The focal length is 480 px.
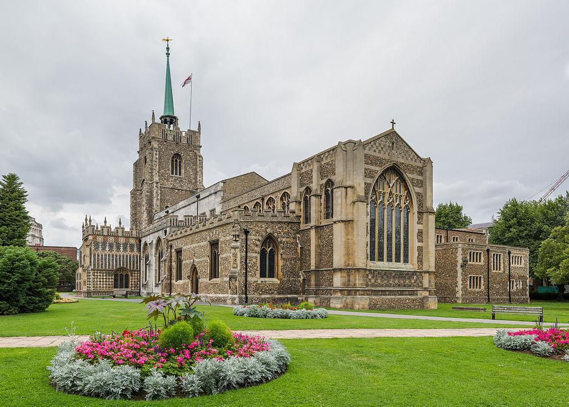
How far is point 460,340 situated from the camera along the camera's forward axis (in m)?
15.1

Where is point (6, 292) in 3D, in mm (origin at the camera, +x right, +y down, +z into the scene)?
(-13808, 4428, 23781)

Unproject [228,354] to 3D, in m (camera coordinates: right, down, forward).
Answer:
(-1.17, 3.16, 10.02)

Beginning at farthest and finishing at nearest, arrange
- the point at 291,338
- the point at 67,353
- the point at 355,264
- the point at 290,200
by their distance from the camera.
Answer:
1. the point at 290,200
2. the point at 355,264
3. the point at 291,338
4. the point at 67,353

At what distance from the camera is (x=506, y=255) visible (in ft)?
169

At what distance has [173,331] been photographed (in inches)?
390

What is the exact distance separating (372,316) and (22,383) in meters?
19.1

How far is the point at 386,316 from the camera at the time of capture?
25.8 m

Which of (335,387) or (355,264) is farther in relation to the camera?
(355,264)

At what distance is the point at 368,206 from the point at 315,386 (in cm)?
2455

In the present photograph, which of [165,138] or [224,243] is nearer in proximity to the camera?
[224,243]

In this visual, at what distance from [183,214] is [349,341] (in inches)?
2201

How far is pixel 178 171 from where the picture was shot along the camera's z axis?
79.1 meters

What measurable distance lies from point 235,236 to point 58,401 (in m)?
26.3

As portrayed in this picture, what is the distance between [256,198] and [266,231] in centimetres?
982

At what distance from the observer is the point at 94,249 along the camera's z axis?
63625 millimetres

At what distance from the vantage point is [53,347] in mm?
12469

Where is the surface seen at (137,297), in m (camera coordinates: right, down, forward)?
(-16.50, 10.58, 53.78)

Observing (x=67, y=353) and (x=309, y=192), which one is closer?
(x=67, y=353)

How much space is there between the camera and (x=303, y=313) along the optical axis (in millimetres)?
22781

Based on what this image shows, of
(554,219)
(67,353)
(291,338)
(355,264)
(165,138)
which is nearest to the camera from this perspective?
(67,353)

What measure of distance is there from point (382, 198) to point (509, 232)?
37.8 meters

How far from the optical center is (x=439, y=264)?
49.6 meters
